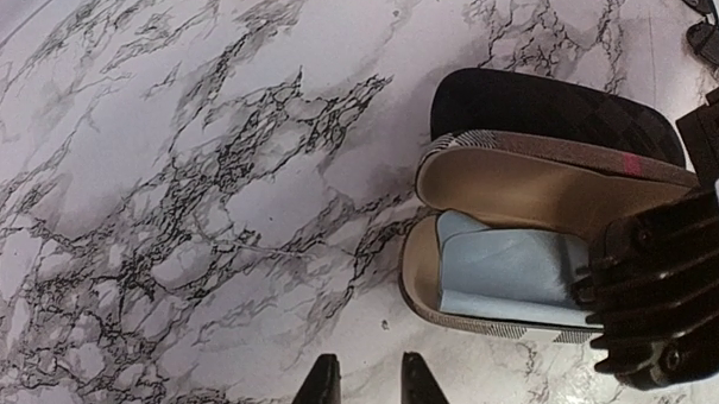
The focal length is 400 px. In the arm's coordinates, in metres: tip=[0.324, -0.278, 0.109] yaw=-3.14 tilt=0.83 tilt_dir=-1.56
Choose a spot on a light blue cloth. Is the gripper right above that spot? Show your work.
Light blue cloth: pixel (499, 275)
Spot straight below the gripper: (373, 348)
Gap right in the image ≈ 0.059 m
Gap up in the image ≈ 0.032 m
Image right, in the arm's axes = (cos(yaw), sin(yaw)) = (cos(-3.14), sin(-3.14)) = (-1.000, -0.002)
Image up, in the arm's axes = (-sin(yaw), cos(yaw)) = (0.002, -1.000)
Move = gap right × image right + gap up × image up = 0.059 × (-1.000, -0.002) + 0.032 × (0.002, -1.000) = (-0.059, -0.032) m
New position = tip + move = (0.324, -0.278) + (-0.059, -0.032) = (0.265, -0.310) m
Distance to move = √((-0.059)² + (-0.032)²) = 0.067 m
Lined up (within 0.02 m)? 0.067 ≥ 0.02, so no
